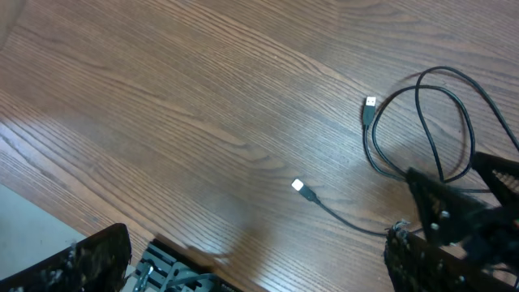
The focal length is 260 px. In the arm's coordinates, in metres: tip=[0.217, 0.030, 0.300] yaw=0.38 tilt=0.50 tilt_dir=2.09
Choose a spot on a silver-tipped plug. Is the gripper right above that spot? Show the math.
Silver-tipped plug: at (298, 186)
Spot straight below the gripper: (275, 175)
Offset right in the picture ≈ 0.034 m
Offset up in the picture ≈ -0.016 m
Picture right, in the arm's axes = (cos(yaw), sin(yaw)) = (cos(0.38), sin(0.38)) = (0.929, 0.371)
Picture up, in the arm's axes = (-sin(yaw), cos(yaw)) = (-0.371, 0.929)
Move = offset right × picture right + offset up × picture up = 0.034 × (0.929, 0.371) + (-0.016) × (-0.371, 0.929) = (0.038, -0.002) m
New position = tip + move = (0.217, 0.030) + (0.038, -0.002) = (0.255, 0.028) m
Distance to move = √(0.038² + (-0.002)²) = 0.038 m
Lined up (within 0.02 m)? 0.038 ≥ 0.02, so no
